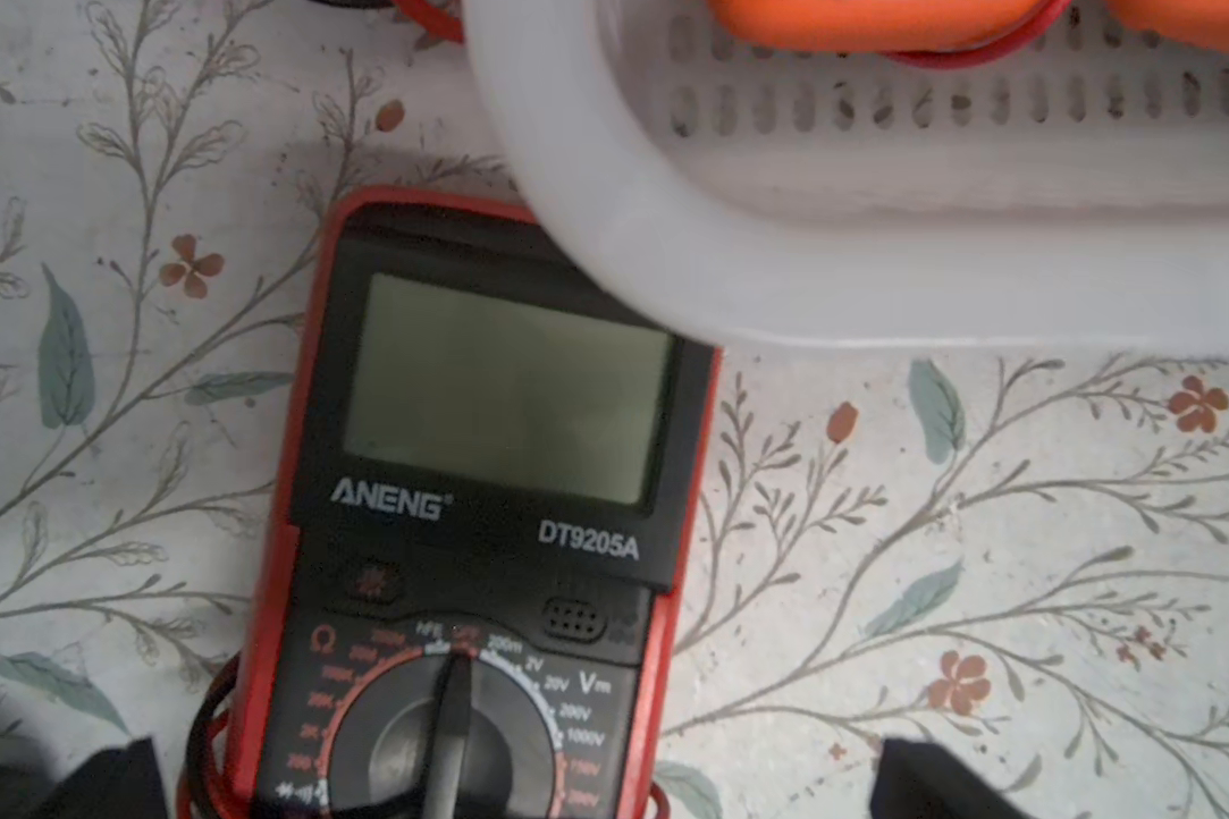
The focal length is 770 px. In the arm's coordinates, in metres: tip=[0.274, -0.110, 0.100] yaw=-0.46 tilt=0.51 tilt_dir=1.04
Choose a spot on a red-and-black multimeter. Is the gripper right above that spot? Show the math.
Red-and-black multimeter: at (444, 714)
Where the gripper would land: (497, 636)
Offset right in the image ≈ -0.010 m
Offset up in the image ≈ -0.013 m
Image right, in the arm's axes = (cos(yaw), sin(yaw)) = (cos(-0.46), sin(-0.46)) = (0.896, -0.444)
Image up, in the arm's axes = (-sin(yaw), cos(yaw)) = (0.444, 0.896)
Move = offset right × image right + offset up × image up = -0.010 × (0.896, -0.444) + (-0.013) × (0.444, 0.896) = (-0.015, -0.007) m
New position = tip + move = (0.274, -0.110) + (-0.015, -0.007) = (0.259, -0.117) m
Length of the move = √((-0.015)² + (-0.007)²) = 0.017 m
Lined up (within 0.02 m)? 0.017 < 0.02, so yes
